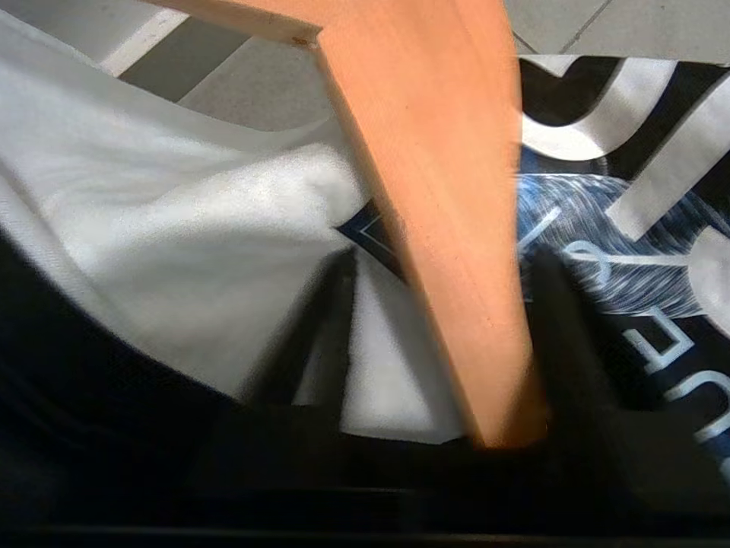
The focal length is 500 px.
<question>For this image, determine the depth of the spot at pixel (x=667, y=249). (in millimetres) A rough figure will do.</question>
<answer>approximately 96 millimeters</answer>
<question>What's the distance to the spot at pixel (x=648, y=203) from the camera position, in millimetres? A rough figure will do.</question>
<answer>approximately 99 millimeters</answer>
<question>Is it the spot at pixel (x=265, y=59) or the spot at pixel (x=689, y=227) that's farther from the camera?</question>
<answer>the spot at pixel (x=265, y=59)</answer>
<question>the depth at the spot at pixel (x=251, y=55), in millimetres? A rough figure will do.</question>
<answer>approximately 541 millimeters</answer>
<question>Give me the depth of the spot at pixel (x=602, y=43). (in millimetres) A rough figure will do.</question>
<answer>approximately 583 millimeters</answer>
